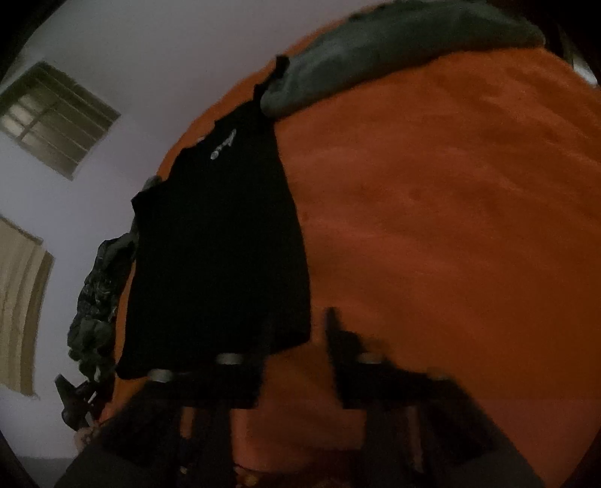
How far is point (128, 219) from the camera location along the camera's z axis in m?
0.982

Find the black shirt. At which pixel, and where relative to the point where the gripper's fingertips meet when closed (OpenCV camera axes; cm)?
(222,255), offset (-9.6, -3.5, 14.1)

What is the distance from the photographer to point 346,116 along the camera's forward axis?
0.279 m

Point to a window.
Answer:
(56, 116)

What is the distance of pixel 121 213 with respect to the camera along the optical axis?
37.20 inches

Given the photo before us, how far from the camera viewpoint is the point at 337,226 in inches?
8.16

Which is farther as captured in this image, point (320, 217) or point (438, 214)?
point (320, 217)

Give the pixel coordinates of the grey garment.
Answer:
(394,56)

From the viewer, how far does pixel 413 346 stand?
0.128 metres

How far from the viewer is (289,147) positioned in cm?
32.5

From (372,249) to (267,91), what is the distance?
1.343 feet

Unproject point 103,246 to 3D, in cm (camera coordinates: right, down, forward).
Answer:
(-70.2, -2.9, 60.4)

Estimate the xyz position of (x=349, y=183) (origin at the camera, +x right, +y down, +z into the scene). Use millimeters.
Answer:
(50, -72, 223)

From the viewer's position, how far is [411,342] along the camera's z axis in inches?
5.11

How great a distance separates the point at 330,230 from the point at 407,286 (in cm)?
9.0

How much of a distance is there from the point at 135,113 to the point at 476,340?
1.610 meters

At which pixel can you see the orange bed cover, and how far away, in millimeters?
[450,233], 143 millimeters

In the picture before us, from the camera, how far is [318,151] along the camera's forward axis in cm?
27.4

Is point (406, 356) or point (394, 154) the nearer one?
point (406, 356)

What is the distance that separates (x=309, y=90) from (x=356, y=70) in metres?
0.094

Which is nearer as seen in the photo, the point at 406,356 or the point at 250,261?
the point at 406,356
